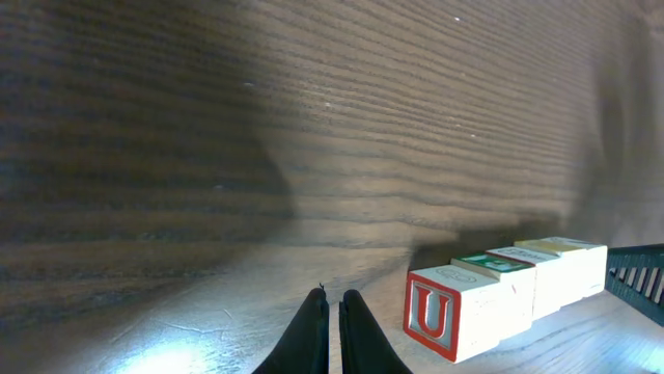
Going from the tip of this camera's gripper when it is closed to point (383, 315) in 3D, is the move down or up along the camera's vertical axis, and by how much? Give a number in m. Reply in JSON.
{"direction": "down", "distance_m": 0.024}

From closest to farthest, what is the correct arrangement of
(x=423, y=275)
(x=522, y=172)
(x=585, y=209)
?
1. (x=423, y=275)
2. (x=522, y=172)
3. (x=585, y=209)

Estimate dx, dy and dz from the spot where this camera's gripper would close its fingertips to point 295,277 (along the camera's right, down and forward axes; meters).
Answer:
(-0.014, 0.000, 0.030)

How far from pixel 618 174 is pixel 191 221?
0.37m

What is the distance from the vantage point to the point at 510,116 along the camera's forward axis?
20.1 centimetres

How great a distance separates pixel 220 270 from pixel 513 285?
0.412 feet

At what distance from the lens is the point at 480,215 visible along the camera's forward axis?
190mm

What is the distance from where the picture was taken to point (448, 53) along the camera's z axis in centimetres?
16.4

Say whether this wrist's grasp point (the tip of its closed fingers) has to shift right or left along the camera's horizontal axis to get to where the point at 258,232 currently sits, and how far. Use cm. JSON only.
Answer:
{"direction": "left", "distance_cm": 2.5}

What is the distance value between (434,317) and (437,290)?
1.2 centimetres

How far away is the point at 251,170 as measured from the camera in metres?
0.11

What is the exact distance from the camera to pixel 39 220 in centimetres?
8.3

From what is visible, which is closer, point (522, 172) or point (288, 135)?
point (288, 135)

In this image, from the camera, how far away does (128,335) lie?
9.6 cm

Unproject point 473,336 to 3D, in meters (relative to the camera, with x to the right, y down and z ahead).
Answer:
(0.057, 0.061, 0.138)

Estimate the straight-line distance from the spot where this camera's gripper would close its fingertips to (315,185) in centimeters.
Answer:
4.8

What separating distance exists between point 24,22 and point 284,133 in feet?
0.23

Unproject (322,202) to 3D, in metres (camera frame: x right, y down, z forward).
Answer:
(-0.005, 0.006, 0.130)

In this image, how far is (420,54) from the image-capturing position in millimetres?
154

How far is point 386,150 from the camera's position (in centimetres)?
14.6

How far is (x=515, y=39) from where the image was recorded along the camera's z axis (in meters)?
0.20

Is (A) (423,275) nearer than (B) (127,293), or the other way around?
(B) (127,293)

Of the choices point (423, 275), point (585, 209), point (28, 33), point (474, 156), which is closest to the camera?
point (28, 33)

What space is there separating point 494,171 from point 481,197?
1.8 cm

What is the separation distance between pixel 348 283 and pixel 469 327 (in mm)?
52

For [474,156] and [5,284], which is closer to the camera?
[5,284]

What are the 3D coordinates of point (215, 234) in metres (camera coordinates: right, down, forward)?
(-0.038, 0.015, 0.108)
